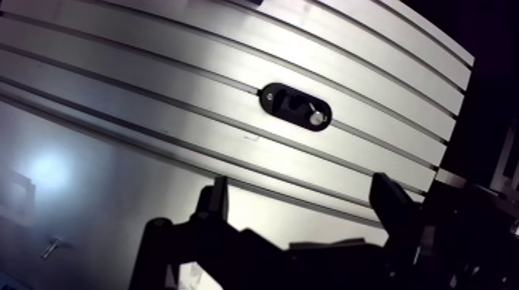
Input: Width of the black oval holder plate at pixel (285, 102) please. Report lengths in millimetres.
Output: My estimate is 43 millimetres.
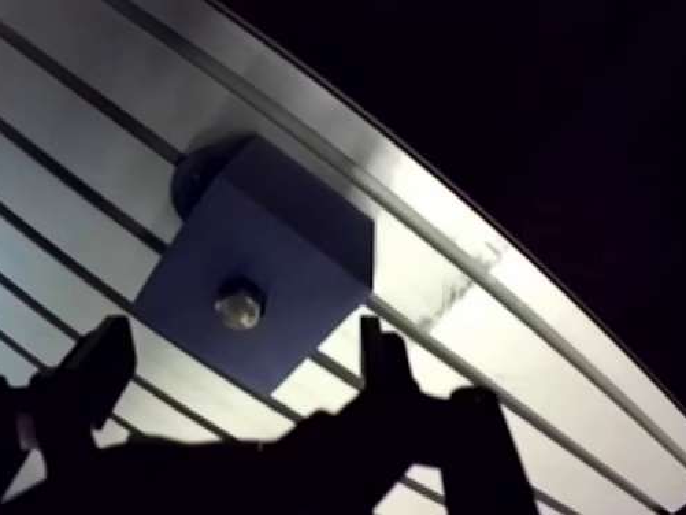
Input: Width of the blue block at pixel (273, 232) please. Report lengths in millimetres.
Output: My estimate is 73 millimetres.
